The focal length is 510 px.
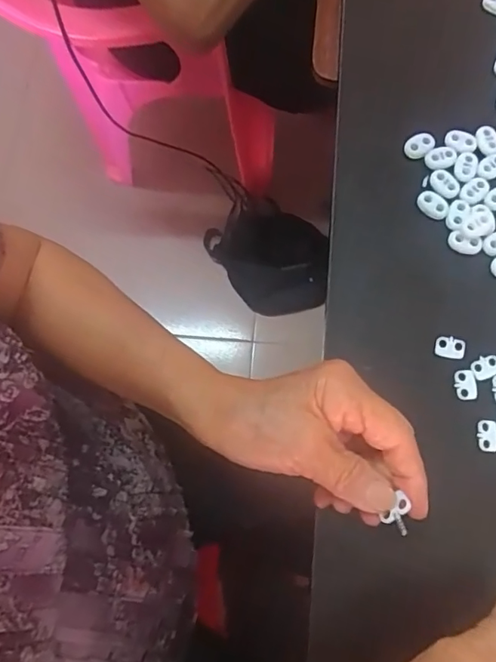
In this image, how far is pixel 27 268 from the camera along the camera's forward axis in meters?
0.354

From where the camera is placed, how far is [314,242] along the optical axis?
112.2 cm

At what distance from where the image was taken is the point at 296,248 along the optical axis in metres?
1.125

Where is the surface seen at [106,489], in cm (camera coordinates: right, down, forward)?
(-9.2, 10.4, 34.5)

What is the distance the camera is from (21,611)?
10.40 inches

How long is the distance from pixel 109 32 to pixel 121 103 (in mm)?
254

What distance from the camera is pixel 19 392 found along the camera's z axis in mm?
294

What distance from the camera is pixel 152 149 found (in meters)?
1.102

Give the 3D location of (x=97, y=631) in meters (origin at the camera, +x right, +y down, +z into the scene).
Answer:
(-0.090, 0.183, 0.323)

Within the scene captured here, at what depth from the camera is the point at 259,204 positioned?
1.144 m

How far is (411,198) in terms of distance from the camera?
1.130ft

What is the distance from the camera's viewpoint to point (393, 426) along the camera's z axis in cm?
25.0

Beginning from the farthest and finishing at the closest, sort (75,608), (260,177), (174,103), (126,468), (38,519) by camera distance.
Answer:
(260,177) → (174,103) → (126,468) → (75,608) → (38,519)

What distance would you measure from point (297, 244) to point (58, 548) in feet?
3.033

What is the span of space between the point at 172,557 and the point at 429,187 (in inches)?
13.10

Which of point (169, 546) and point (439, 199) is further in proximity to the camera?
point (169, 546)

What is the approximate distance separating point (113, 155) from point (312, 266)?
19.88 inches

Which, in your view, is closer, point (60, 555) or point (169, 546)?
point (60, 555)

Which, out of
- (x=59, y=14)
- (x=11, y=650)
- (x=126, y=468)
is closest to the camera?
(x=11, y=650)

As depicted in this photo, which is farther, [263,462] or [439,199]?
[439,199]

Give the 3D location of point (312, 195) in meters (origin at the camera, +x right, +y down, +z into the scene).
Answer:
(0.139, -0.284, 1.055)

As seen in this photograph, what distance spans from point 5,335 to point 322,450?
19.2 cm

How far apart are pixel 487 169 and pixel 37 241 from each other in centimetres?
32.0
